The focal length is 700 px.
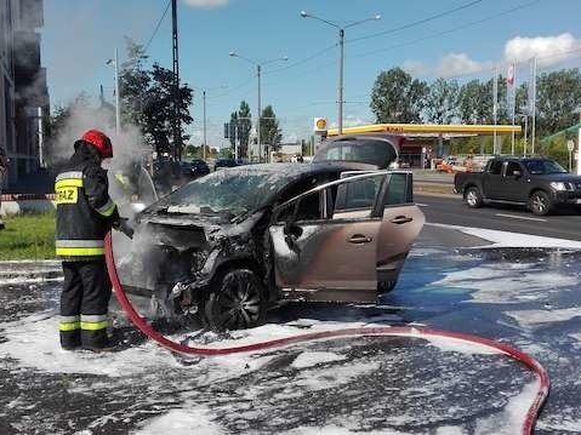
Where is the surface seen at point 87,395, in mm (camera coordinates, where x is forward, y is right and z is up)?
(4611, -1331, -1172)

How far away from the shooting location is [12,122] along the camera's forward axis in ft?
92.5

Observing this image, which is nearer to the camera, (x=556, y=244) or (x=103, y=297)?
(x=103, y=297)

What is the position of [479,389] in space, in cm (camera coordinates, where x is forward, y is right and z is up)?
(482, 130, -118)

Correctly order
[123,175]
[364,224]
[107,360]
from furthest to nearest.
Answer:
[123,175]
[364,224]
[107,360]

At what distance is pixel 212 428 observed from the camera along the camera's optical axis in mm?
4061

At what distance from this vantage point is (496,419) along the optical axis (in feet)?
14.0

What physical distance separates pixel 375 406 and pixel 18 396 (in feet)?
7.61

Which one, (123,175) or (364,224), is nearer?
(364,224)

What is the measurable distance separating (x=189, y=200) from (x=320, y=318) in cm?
177

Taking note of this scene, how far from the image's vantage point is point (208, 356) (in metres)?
5.47

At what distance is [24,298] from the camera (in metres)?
7.79

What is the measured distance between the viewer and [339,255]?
6.29m

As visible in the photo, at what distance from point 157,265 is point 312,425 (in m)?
2.57

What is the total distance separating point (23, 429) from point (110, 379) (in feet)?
3.09

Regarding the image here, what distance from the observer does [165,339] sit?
560 centimetres

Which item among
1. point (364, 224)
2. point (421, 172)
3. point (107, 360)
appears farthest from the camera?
point (421, 172)

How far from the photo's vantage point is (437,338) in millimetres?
6119

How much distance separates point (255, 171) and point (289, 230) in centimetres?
130

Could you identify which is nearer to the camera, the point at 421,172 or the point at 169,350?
the point at 169,350

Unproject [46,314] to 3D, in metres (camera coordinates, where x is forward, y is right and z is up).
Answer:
(6.96, -2.42, -0.96)

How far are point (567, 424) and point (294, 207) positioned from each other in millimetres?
3138

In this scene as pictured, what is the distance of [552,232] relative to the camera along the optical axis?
49.9 ft
